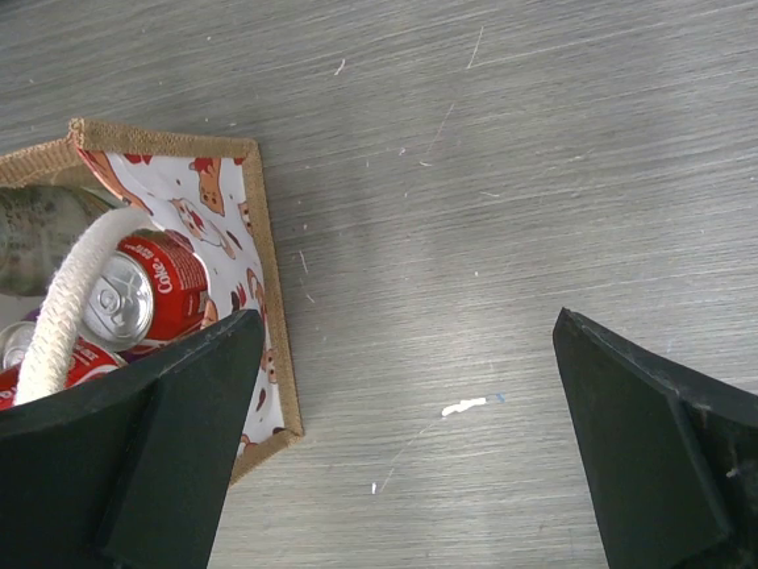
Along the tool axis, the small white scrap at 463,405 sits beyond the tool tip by 6.9 cm.
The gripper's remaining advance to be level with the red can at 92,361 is 3.7 cm.
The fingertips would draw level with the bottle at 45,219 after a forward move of 10.7 cm.
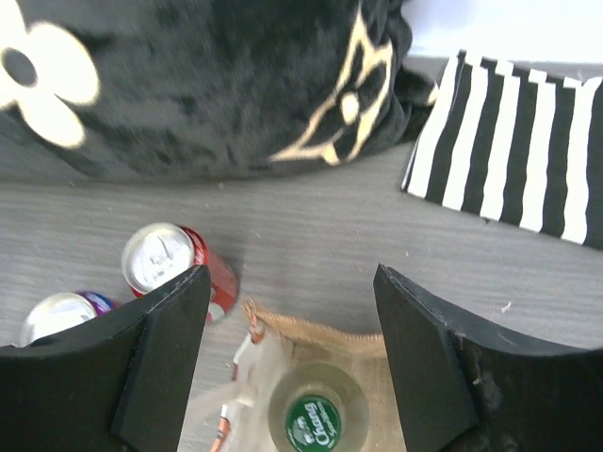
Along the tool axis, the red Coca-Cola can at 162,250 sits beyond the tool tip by 8.2 cm.
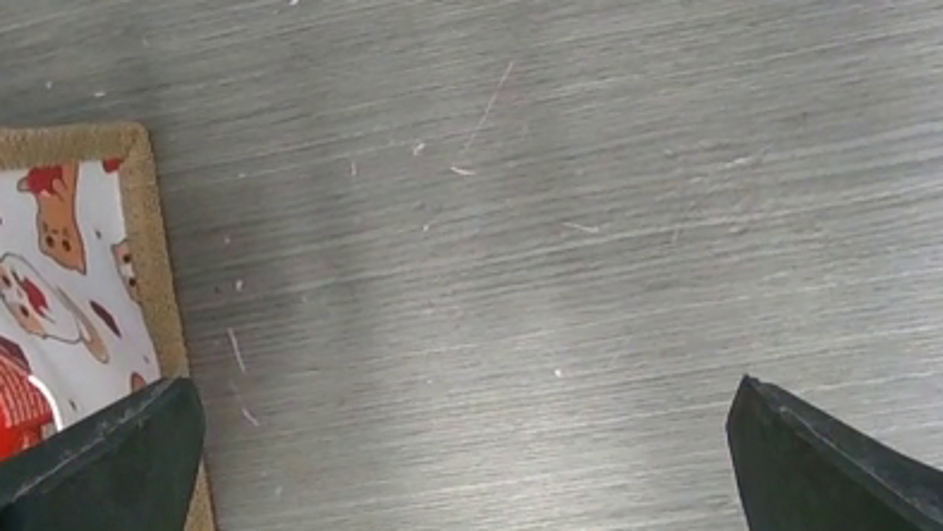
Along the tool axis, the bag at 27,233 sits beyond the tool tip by 11.2 cm.
